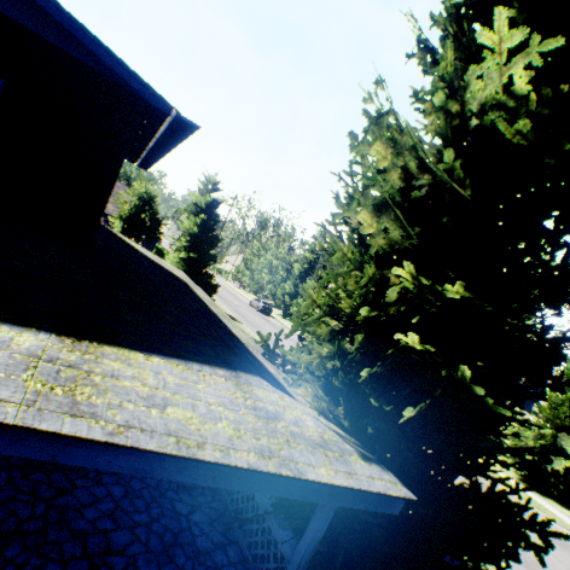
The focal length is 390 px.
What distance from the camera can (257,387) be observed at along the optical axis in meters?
5.98

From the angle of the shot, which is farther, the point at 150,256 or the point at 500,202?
the point at 150,256

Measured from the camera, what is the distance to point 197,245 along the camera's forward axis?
29201 mm

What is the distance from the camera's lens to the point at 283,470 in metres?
4.36

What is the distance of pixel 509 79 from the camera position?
6.26m

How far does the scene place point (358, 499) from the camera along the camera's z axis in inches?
197

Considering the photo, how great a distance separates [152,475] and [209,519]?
458cm

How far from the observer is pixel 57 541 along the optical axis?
5408 mm

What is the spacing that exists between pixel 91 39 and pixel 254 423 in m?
6.70

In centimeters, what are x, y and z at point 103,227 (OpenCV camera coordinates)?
(-696, -211, 1493)

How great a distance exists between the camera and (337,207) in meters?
6.67

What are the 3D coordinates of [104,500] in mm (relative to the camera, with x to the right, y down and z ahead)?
(-3318, 3963, 6637)

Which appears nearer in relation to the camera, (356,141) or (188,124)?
(356,141)

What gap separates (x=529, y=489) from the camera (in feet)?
23.3

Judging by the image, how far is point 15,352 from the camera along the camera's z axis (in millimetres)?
3889

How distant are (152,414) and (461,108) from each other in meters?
5.89

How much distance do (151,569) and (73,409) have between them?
12.8ft

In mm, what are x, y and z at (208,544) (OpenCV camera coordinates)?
(-1435, 4837, 6699)

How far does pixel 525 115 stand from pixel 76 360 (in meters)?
6.85

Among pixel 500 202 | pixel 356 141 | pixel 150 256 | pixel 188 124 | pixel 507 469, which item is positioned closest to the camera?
pixel 500 202

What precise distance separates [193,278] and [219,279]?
48444 mm

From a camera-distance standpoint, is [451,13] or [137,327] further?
[451,13]

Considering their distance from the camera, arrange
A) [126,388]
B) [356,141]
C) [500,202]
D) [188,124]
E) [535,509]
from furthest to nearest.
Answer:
[535,509] → [188,124] → [356,141] → [500,202] → [126,388]
